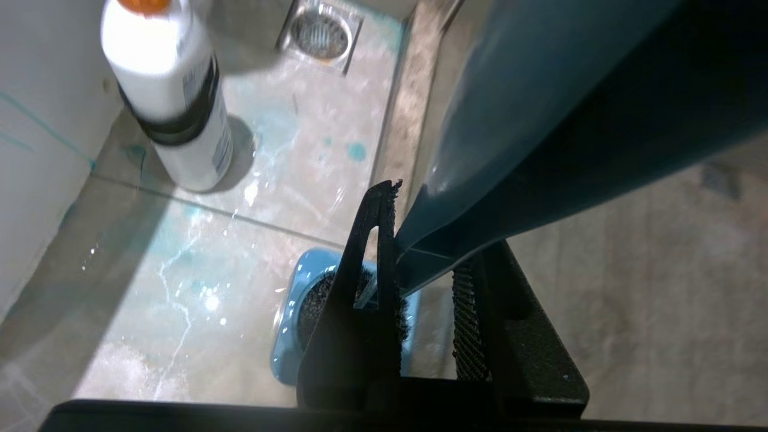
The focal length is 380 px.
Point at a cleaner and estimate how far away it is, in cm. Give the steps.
Location: (173, 101)
Opposite edges: (125, 103), (219, 78)
Apparent span = √((219 − 125)² + (103 − 78)²) = 97 px
Actual span ≈ 7.8 cm
Depth = focal length × actual span / apparent span = 380 × 7.8 / 97 = 30.6 cm
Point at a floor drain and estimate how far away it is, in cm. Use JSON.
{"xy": [321, 33], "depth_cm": 57.1}
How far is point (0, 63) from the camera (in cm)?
29.6
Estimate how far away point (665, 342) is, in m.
0.563
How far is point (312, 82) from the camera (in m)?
0.542
